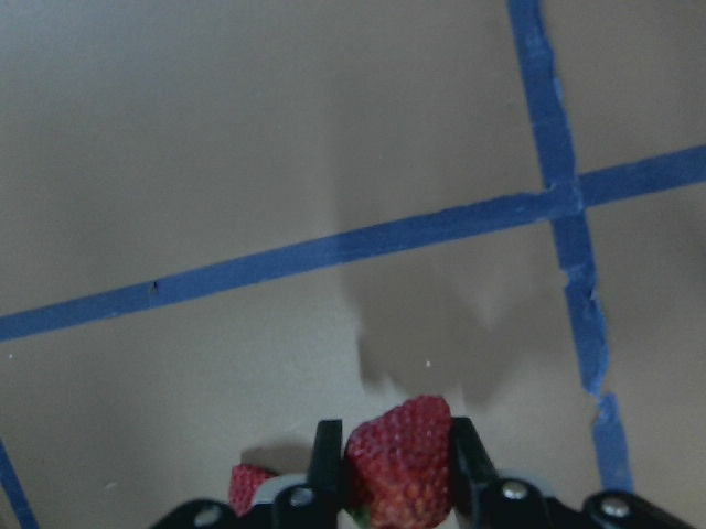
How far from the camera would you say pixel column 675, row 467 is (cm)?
approx. 16.0 centimeters
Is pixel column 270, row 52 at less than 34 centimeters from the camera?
yep
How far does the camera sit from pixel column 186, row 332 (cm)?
approx. 18.2 centimeters
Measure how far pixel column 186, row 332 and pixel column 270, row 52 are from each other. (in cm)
approx. 9.9 centimeters
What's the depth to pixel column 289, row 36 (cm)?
approx. 15.1 centimeters
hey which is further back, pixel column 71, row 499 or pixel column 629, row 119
pixel column 71, row 499
